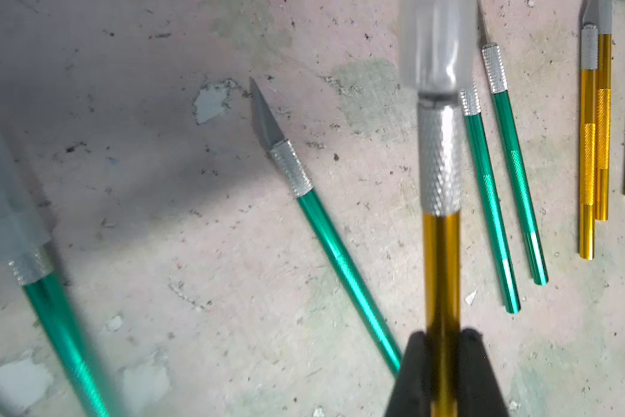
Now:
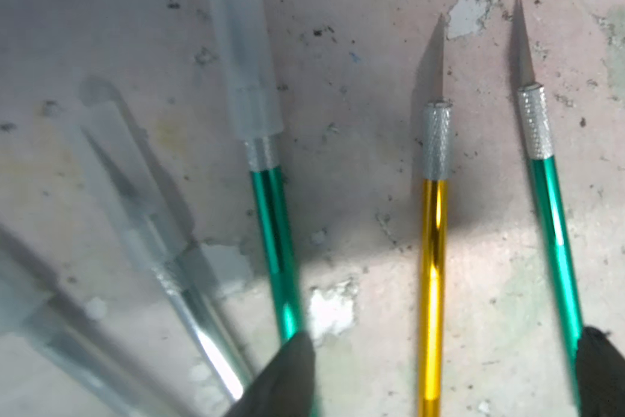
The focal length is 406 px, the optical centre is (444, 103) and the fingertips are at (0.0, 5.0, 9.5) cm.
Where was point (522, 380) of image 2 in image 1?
[346, 377]
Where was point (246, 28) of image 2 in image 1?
out of view
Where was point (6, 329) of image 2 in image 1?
out of view
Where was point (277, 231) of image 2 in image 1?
[68, 330]
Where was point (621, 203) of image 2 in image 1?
[386, 208]
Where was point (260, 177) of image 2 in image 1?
[34, 288]
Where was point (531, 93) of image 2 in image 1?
[279, 148]
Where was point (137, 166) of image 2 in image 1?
out of view
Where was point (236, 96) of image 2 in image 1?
out of view
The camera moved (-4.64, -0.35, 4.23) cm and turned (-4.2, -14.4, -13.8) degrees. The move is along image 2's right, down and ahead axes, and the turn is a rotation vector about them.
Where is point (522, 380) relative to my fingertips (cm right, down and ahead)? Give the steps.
Same point in image 1: (346, 377)
Lens distortion: small
With the camera's turn undone = (346, 377) rotated by (4.2, 14.4, 13.8) degrees = (397, 309)
Parallax in x = 397 − 522 = -125 px
Pixels from centre = 397 − 444 = -47 px
Depth = (focal length × move right − pixels from centre × move ahead) / parallax = (406 × (-4.64) − (-47) × 4.23) / (-125) = (-1883.84 − (-198.81)) / (-125) = -1685.03 / (-125) = 13.5 cm
Right of the camera ≈ 2.6 cm
Down from the camera ≈ 8.6 cm
From the fingertips = (right, down, depth) − fingertips = (2.6, 8.6, 13.5) − (0.0, 5.0, 9.5) = (2.6, 3.6, 4.0) cm
Between the fingers? no
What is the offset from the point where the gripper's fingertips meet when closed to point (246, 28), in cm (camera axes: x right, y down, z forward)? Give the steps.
Same point in image 1: out of view, so can't triangulate
Depth ≈ 9.7 cm
Right of the camera = (x − centre x) × depth / focal length = (246 − 444) × 9.7 / 406 = -4.7 cm
Down from the camera = (y − centre y) × depth / focal length = (28 − 103) × 9.7 / 406 = -1.8 cm
From the fingertips = (right, down, depth) − fingertips = (-4.7, -1.8, 9.7) − (0.0, 5.0, 9.5) = (-4.7, -6.8, 0.2) cm
Between the fingers? no
